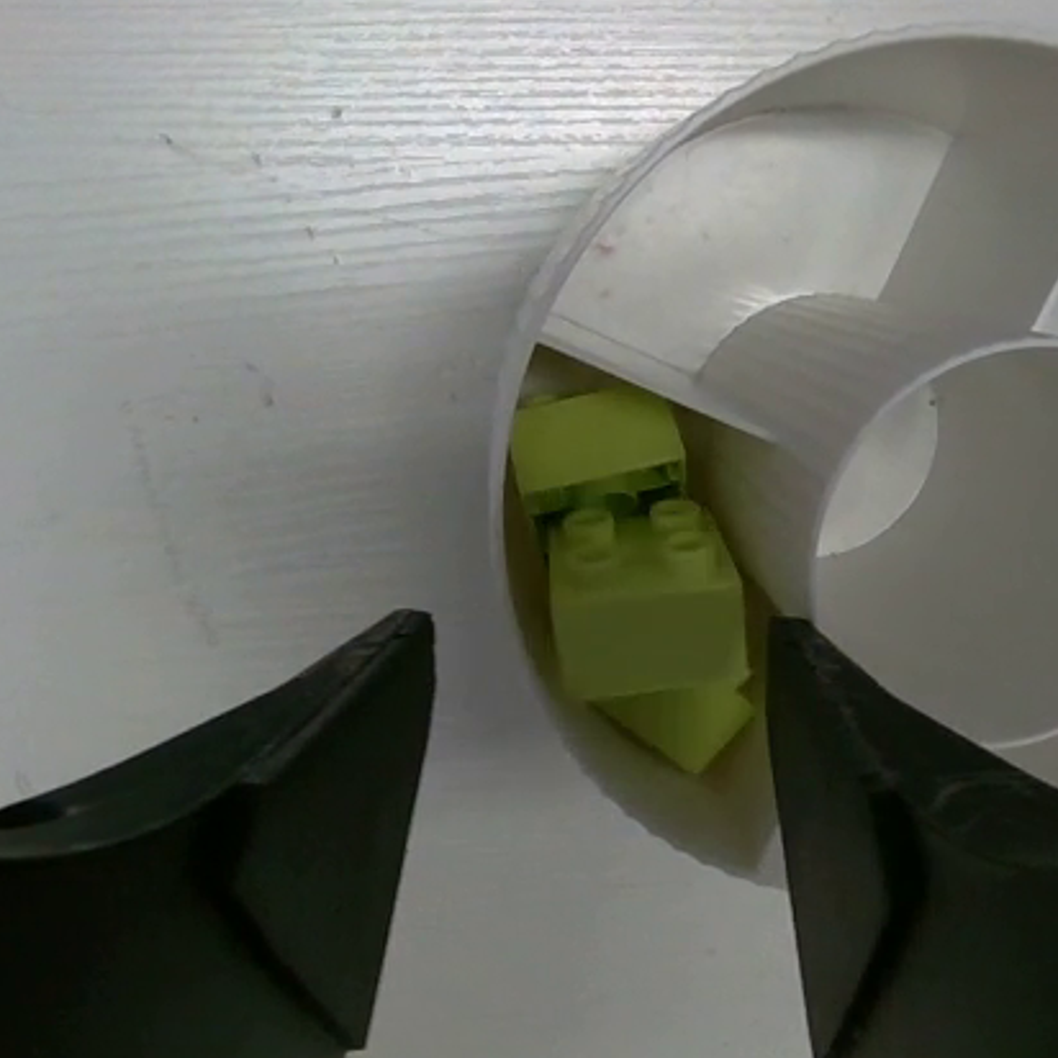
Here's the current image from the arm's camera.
Query: Starting from the middle of the photo, should the arm slide right or left to touch the small green block seen at (689, 728)?
Result: right
Query: One statement says the small green block seen at (689, 728) is right of the image centre; another says it is left. Which should be accepted, the first or the second?
Result: the first
